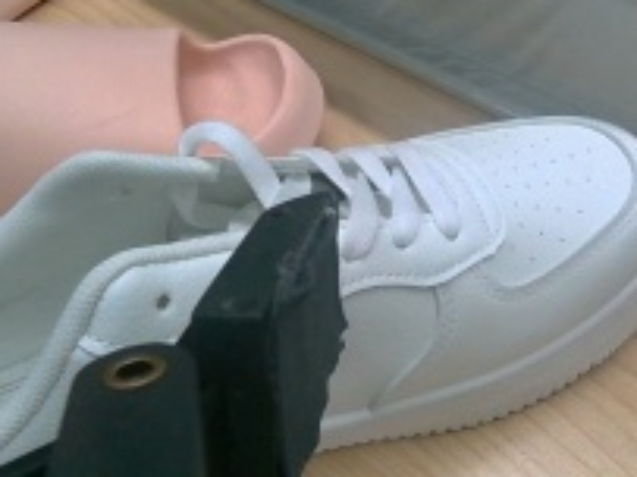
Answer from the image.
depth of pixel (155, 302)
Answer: Around 16 cm
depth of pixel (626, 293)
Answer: Around 21 cm
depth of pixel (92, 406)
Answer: Around 7 cm
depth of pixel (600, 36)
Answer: Around 35 cm
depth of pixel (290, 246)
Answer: Around 9 cm
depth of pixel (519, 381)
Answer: Around 21 cm
